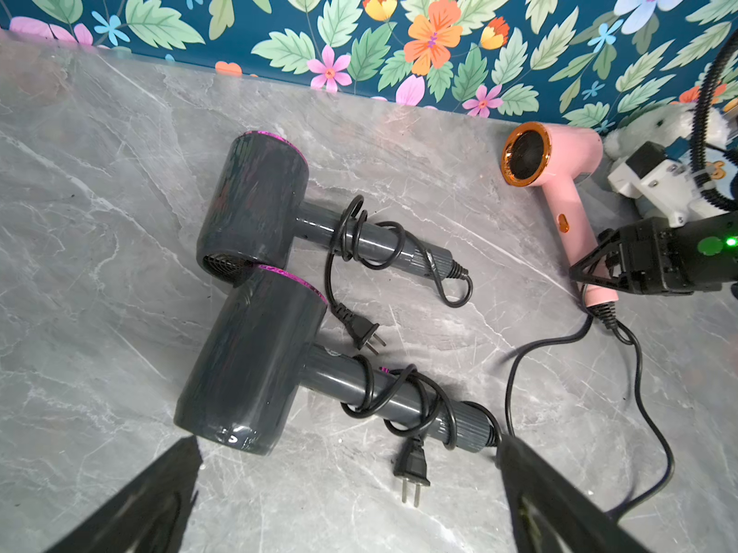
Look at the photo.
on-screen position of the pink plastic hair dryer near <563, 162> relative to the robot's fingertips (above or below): above
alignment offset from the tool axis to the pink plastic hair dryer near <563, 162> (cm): 26.3 to the right, 3.5 up
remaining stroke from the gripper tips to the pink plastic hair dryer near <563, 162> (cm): 34.6
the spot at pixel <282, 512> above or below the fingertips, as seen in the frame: below
